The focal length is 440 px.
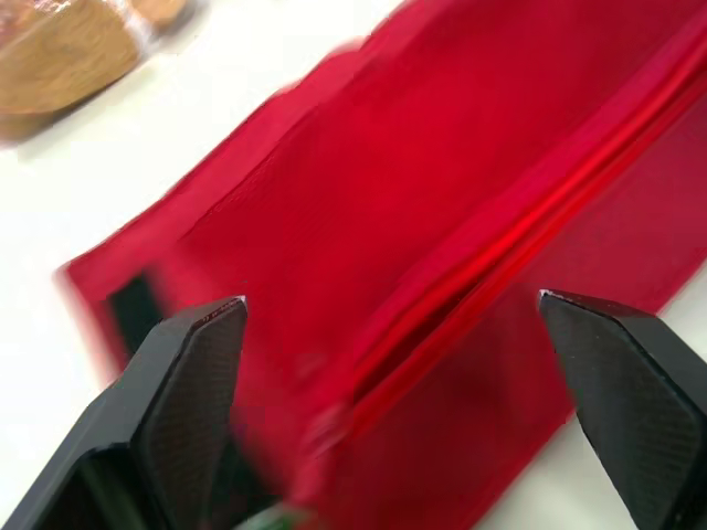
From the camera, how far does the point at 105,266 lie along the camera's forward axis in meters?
0.181

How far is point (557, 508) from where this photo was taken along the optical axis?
0.313 feet

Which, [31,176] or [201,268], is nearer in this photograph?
[201,268]

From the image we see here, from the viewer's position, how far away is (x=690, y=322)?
11.0cm

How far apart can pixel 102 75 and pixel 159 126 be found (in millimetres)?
85

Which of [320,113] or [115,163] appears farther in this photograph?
[115,163]

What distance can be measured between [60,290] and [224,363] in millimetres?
154

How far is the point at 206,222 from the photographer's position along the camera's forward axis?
17.6 centimetres

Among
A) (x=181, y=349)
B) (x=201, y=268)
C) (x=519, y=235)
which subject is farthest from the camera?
(x=201, y=268)

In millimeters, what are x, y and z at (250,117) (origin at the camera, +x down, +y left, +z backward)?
(-70, 50, -206)

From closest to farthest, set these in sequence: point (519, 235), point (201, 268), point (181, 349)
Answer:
1. point (181, 349)
2. point (519, 235)
3. point (201, 268)

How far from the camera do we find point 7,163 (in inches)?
11.29

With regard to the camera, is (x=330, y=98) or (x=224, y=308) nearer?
(x=224, y=308)

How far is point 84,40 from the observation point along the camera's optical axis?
279mm

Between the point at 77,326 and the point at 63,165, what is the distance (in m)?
0.140

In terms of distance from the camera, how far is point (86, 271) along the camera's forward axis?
18.4 centimetres

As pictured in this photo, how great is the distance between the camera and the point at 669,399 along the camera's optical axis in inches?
2.40

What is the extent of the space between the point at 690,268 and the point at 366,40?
16.7 centimetres

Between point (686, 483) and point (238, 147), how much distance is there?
0.188 metres

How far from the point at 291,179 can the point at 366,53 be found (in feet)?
0.250

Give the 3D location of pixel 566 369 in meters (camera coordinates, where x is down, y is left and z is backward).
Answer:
(0.022, -0.044, -0.090)

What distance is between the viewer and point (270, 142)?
187mm

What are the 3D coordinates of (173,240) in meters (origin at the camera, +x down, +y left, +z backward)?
(-0.010, 0.074, -0.176)
